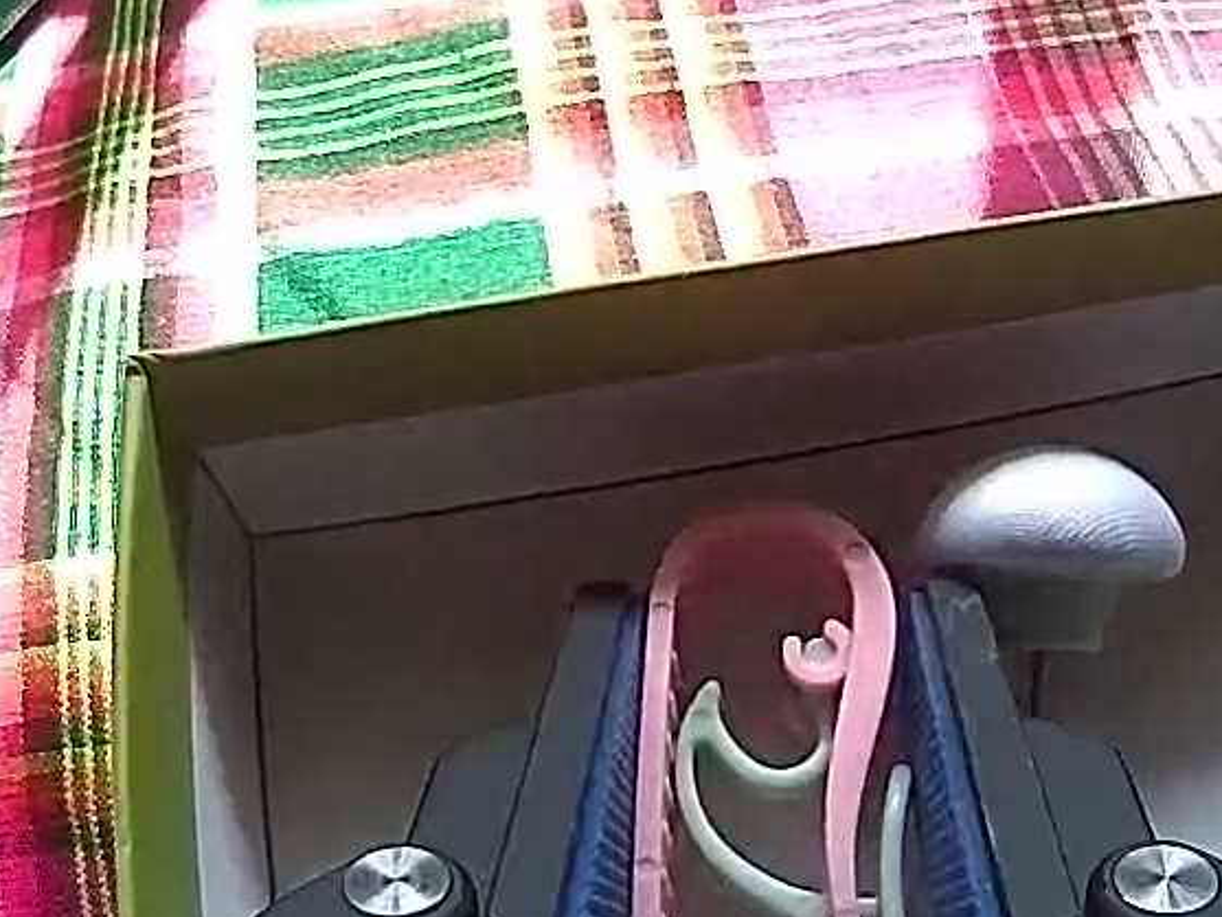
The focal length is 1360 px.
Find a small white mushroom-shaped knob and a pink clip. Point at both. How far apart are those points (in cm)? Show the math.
Small white mushroom-shaped knob: pixel (1056, 534), depth ≈ 11.8 cm
Pink clip: pixel (850, 663), depth ≈ 11.2 cm
Difference across the image ≈ 2.1 cm
Depth difference = 11.8 − 11.2 = 0.6 cm
Straight-line distance = √(difference across the image² + depth difference²) = √(2.1² + 0.6²) = 2.2 cm
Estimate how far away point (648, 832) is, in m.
0.103
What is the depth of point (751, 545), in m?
0.120
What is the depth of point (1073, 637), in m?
0.121
